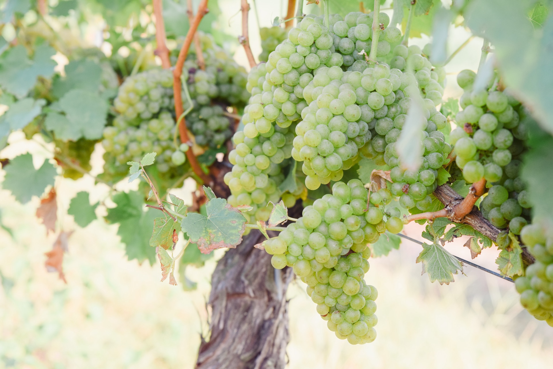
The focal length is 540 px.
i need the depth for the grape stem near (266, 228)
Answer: approximately 469 mm
